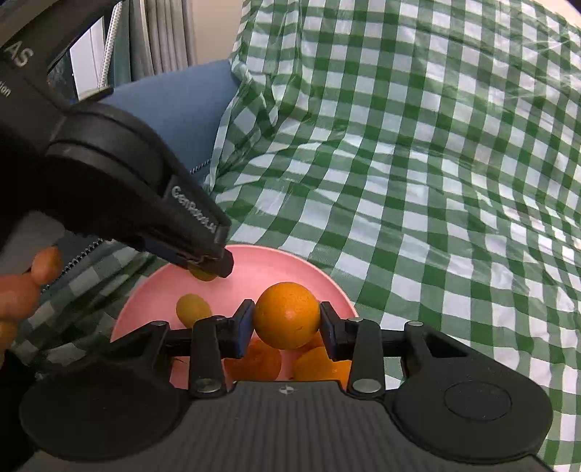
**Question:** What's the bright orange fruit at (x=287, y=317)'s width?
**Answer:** 3.1 cm

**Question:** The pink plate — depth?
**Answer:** 25.0 cm

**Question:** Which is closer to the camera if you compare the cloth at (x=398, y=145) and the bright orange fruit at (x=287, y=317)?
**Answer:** the bright orange fruit

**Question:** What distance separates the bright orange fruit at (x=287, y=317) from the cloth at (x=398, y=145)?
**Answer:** 42.6 cm

